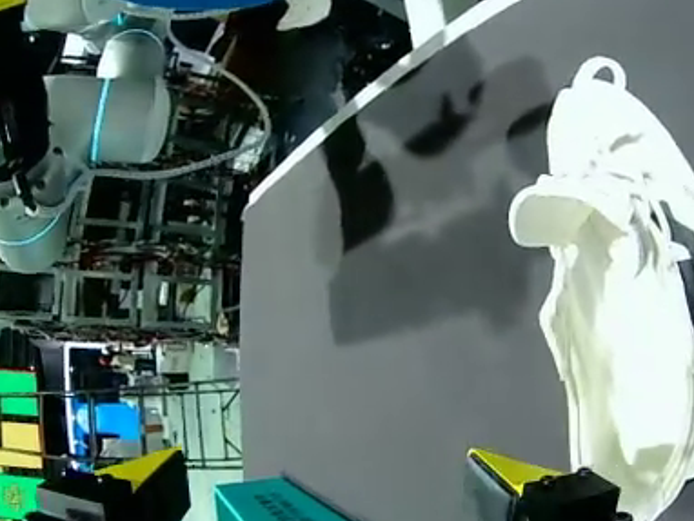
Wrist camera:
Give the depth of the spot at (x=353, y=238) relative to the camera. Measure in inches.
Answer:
21.2 inches
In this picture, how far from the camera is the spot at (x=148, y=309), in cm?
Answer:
204.6 centimeters
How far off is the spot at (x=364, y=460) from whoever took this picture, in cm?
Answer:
44.6 centimeters
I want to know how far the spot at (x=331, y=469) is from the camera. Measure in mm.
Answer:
504 millimeters
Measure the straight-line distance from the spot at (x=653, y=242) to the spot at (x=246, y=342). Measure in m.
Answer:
0.842 meters
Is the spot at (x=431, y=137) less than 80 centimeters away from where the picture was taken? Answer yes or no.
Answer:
yes
